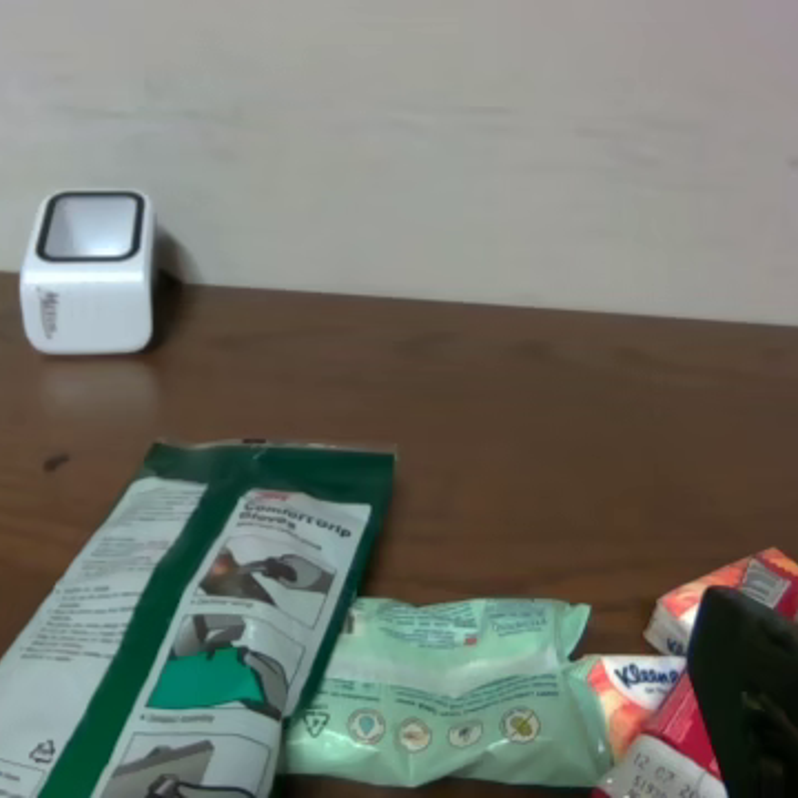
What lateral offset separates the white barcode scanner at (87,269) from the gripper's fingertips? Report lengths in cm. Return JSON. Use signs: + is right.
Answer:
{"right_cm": -16}
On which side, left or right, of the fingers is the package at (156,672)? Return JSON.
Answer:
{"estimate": "left"}
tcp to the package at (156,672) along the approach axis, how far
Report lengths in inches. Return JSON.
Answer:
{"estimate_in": 5}
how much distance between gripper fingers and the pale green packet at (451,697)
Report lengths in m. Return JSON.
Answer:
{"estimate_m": 0.19}
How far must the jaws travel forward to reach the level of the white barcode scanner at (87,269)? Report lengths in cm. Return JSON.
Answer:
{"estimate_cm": 41}
